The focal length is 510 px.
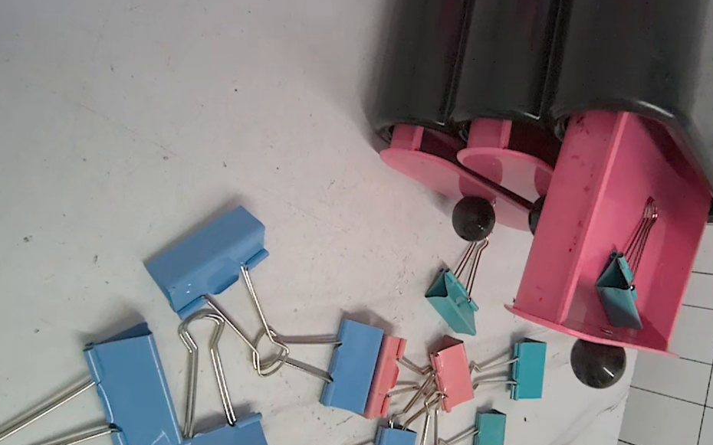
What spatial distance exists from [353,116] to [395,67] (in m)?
0.04

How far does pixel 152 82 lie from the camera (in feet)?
0.80

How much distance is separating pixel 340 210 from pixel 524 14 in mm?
145

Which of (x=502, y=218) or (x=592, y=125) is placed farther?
(x=502, y=218)

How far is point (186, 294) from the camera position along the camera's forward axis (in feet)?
0.81

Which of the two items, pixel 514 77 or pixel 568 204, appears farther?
pixel 514 77

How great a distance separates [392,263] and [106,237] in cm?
17.9

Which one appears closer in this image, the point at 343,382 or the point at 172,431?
the point at 172,431

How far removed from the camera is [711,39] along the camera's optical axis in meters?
0.22

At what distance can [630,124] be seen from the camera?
0.800 ft

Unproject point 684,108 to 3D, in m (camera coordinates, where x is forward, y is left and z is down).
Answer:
(0.206, -0.140, -0.046)

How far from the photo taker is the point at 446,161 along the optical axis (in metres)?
0.30

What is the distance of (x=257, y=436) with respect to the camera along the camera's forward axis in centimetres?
27.7

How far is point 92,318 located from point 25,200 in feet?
0.17

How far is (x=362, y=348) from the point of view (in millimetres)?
322

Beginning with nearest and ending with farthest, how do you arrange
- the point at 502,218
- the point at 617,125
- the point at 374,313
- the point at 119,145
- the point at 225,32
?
the point at 617,125
the point at 119,145
the point at 225,32
the point at 374,313
the point at 502,218

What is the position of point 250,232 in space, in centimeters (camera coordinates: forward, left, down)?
(25.9, 4.9, 0.5)

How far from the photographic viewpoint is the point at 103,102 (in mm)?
232

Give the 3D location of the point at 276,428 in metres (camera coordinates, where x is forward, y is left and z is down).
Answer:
(0.298, 0.044, 0.111)

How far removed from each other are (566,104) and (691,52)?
5.5 cm

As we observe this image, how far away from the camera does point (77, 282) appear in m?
0.23

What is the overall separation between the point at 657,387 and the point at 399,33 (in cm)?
72.9

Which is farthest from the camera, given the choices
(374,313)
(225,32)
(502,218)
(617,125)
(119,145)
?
(502,218)
